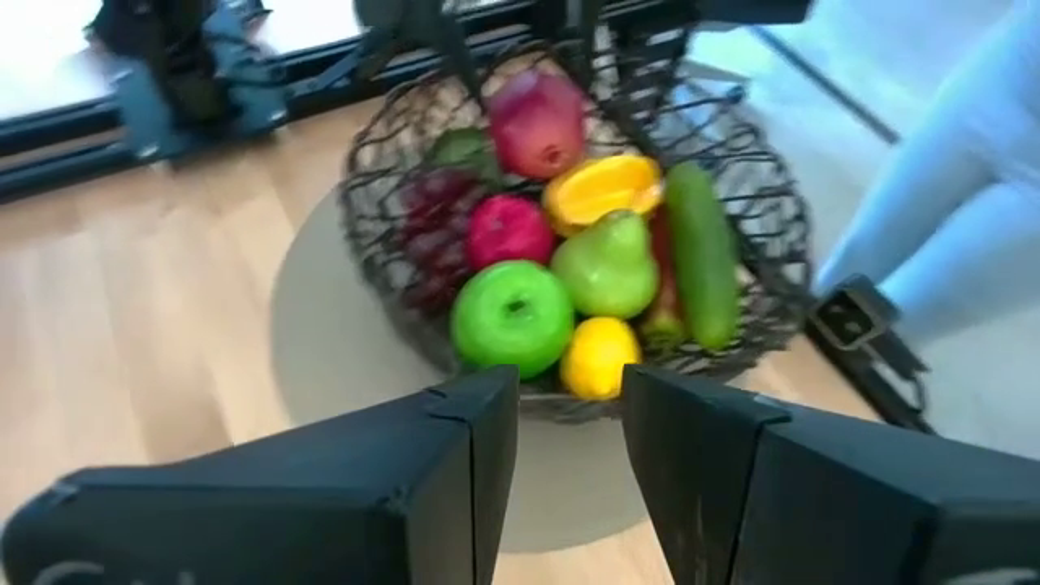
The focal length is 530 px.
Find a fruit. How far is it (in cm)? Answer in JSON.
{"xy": [511, 311], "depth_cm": 32.8}
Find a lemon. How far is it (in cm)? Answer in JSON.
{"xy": [605, 346], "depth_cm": 34.0}
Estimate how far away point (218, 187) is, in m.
0.46
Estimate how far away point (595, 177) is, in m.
0.40
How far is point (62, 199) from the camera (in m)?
0.44
